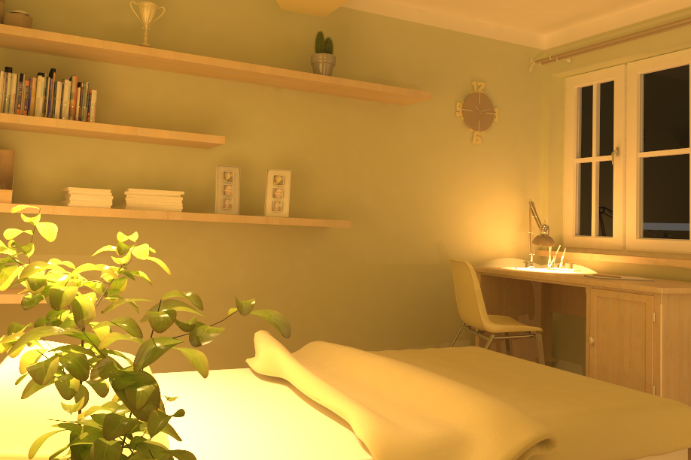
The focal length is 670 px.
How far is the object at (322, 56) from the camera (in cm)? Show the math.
Edges: (328, 37), (319, 74)
Actual span ≈ 22.0 cm
Span in the image = √((328 − 319)² + (74 − 37)²) = 38 px
Distance = focal length × actual span ÷ span in the image = 670 × 22.0 ÷ 38 = 387.9 cm
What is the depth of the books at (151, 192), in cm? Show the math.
Edges: (124, 192), (184, 192)
Actual span ≈ 30.5 cm
Span in the image = 184 − 124 = 60 px
Distance = focal length × actual span ÷ span in the image = 670 × 30.5 ÷ 60 = 340.6 cm
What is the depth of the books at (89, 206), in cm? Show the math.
Edges: (65, 205), (111, 206)
Actual span ≈ 22.3 cm
Span in the image = √((111 − 65)² + (206 − 205)²) = 46 px
Distance = focal length × actual span ÷ span in the image = 670 × 22.3 ÷ 46 = 324.8 cm
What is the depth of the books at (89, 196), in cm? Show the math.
Edges: (64, 196), (112, 196)
Actual span ≈ 23.4 cm
Span in the image = 112 − 64 = 48 px
Distance = focal length × actual span ÷ span in the image = 670 × 23.4 ÷ 48 = 326.6 cm
